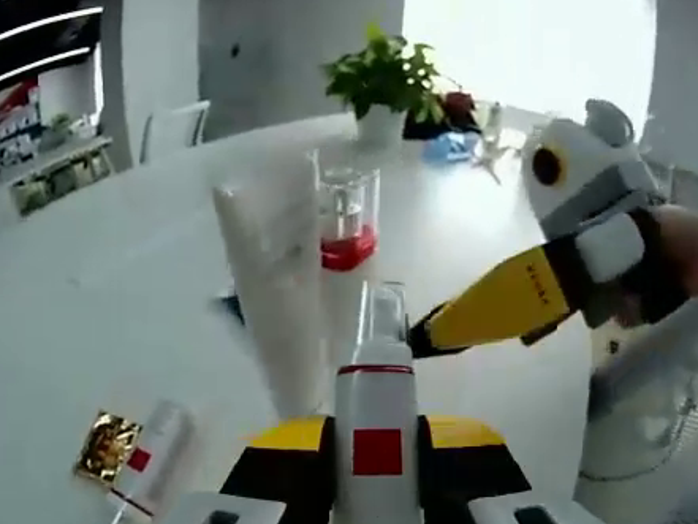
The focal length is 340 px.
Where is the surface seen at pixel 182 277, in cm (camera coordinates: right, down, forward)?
(-20.4, 1.8, 37.5)

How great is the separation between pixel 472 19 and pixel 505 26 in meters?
0.22

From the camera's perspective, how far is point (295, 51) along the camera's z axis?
2.29 metres

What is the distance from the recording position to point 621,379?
0.21 meters

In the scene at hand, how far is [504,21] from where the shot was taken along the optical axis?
1.57 metres

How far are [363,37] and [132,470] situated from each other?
2.59 m

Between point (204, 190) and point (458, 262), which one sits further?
point (204, 190)

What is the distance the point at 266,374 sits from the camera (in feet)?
0.55

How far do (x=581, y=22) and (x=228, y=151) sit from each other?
2189 millimetres

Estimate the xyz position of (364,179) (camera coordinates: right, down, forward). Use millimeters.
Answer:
(8, -43, 172)

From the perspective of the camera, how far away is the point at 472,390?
245mm

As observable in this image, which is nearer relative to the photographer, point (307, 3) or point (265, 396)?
point (265, 396)

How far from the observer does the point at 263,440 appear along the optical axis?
3.41 inches

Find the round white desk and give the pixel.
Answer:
(60,311)

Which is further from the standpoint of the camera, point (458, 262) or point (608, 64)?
point (608, 64)

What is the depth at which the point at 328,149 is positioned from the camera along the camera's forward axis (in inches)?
35.69

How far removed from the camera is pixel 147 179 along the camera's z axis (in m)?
0.74

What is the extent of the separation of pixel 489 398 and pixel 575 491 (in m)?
0.11
